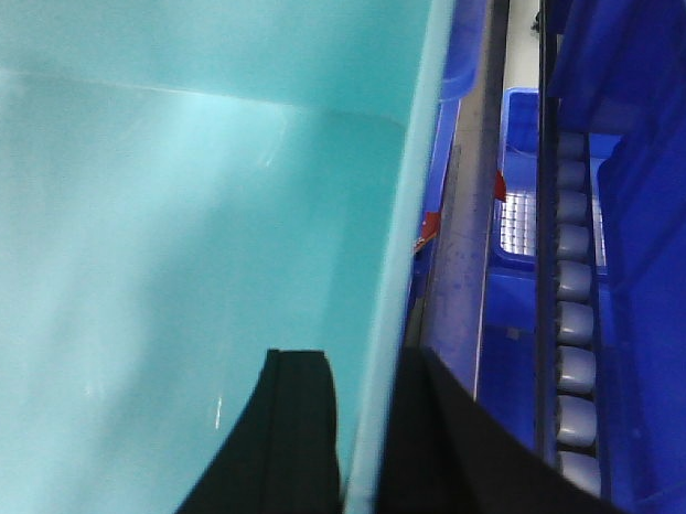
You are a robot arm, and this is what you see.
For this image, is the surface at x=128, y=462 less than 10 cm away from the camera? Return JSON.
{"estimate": false}

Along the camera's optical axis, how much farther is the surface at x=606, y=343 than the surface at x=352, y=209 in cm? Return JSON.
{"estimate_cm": 18.0}

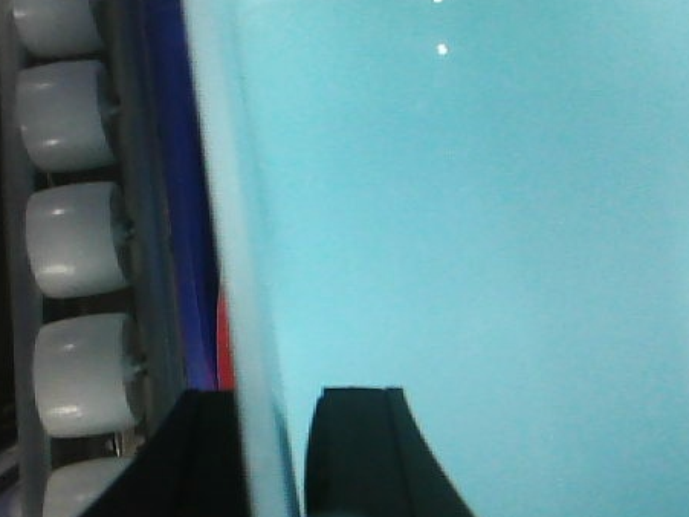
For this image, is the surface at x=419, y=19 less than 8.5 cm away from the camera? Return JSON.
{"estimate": false}

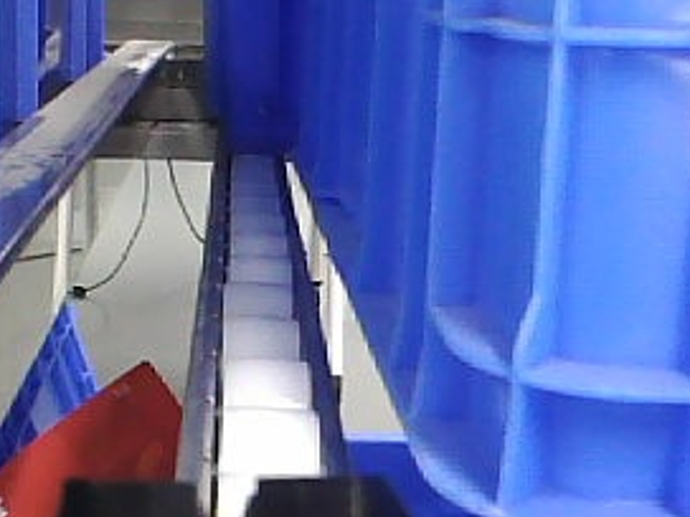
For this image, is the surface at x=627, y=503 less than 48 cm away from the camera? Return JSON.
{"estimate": true}

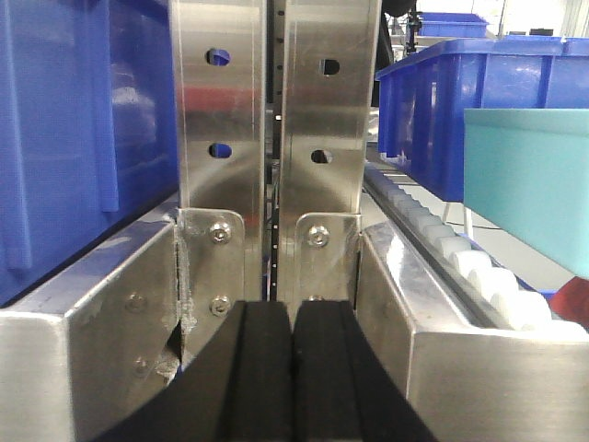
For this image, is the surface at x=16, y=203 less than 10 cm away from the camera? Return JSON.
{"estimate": false}

